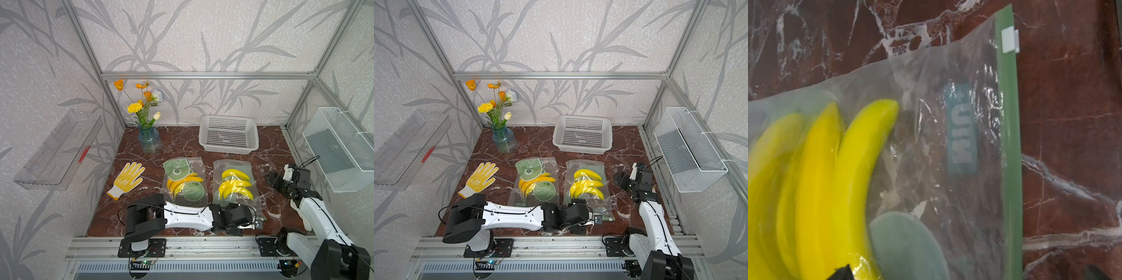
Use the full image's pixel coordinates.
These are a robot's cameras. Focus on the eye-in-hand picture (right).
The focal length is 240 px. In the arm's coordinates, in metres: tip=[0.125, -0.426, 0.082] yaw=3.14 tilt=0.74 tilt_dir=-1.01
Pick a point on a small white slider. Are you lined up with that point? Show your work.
Small white slider: pixel (1010, 38)
Where the gripper would land if lowered straight down: (1012, 239)
Offset right in the image ≈ 0.007 m
Offset up in the image ≈ 0.119 m
Image right, in the arm's axes = (cos(yaw), sin(yaw)) = (cos(3.14), sin(3.14)) = (-1.000, 0.002)
Image up, in the arm's axes = (-sin(yaw), cos(yaw)) = (-0.002, -1.000)
Move = offset right × image right + offset up × image up = 0.007 × (-1.000, 0.002) + 0.119 × (-0.002, -1.000) = (-0.007, -0.119) m
Goal = tip + move = (0.125, -0.426) + (-0.007, -0.119) = (0.118, -0.545) m
Distance to move = √((-0.007)² + (-0.119)²) = 0.119 m
Lined up (within 0.02 m)? 0.119 ≥ 0.02, so no
